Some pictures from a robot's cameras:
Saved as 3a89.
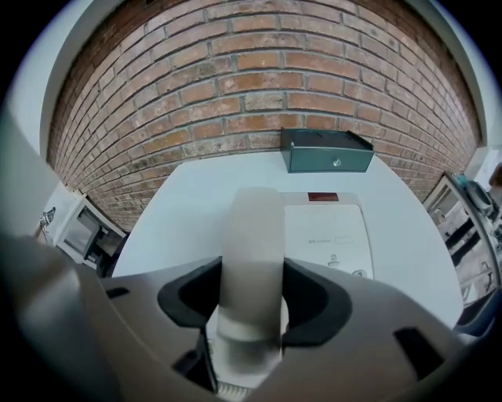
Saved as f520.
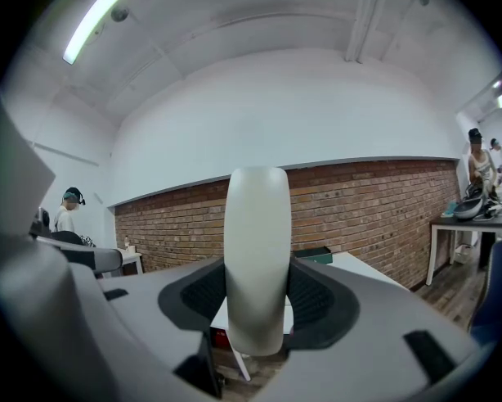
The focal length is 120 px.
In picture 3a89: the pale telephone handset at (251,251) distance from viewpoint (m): 0.094
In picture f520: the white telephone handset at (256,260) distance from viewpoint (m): 0.095
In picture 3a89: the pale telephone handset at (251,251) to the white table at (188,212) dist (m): 0.201
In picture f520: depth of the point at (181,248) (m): 1.095
